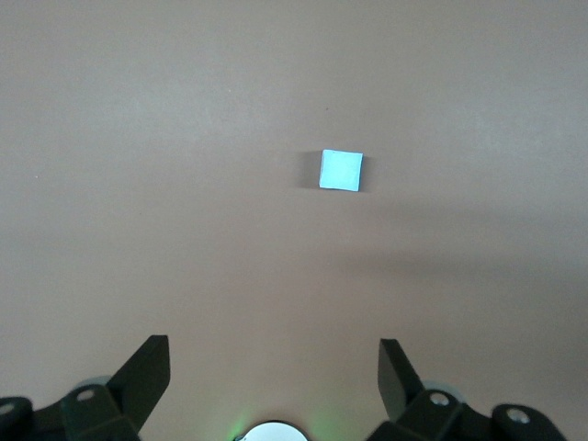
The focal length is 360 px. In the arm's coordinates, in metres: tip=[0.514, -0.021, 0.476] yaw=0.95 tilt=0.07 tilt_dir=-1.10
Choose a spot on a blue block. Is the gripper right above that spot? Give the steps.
Blue block: at (342, 165)
Where the gripper would land: (300, 217)
Offset right in the picture ≈ 0.069 m
Offset up in the picture ≈ 0.090 m
Picture right, in the arm's axes = (cos(yaw), sin(yaw)) = (cos(0.95), sin(0.95)) = (0.582, 0.813)
Picture up, in the arm's axes = (-sin(yaw), cos(yaw)) = (-0.813, 0.582)
Move = offset right · picture right + offset up · picture up = 0.069 · (0.582, 0.813) + 0.090 · (-0.813, 0.582) = (-0.033, 0.108) m
New position = tip + move = (0.514, -0.021) + (-0.033, 0.108) = (0.481, 0.087) m
Distance to move = √((-0.033)² + 0.108²) = 0.113 m
Lined up (within 0.02 m)? 0.113 ≥ 0.02, so no
